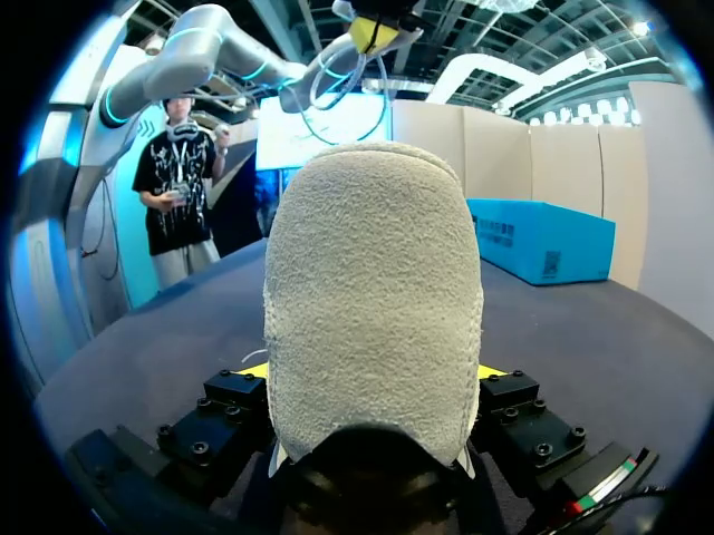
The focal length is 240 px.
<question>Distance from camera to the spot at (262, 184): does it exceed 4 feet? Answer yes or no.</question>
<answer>yes</answer>
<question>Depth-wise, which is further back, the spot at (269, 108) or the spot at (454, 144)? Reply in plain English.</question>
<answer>The spot at (454, 144) is more distant.</answer>
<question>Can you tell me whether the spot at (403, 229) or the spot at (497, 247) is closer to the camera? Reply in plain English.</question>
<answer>Going with the spot at (403, 229).</answer>
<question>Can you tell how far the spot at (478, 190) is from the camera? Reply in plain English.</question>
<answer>Somewhere near 6.1 feet.</answer>
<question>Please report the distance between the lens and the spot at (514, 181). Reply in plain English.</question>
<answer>Estimated at 6.0 feet.</answer>
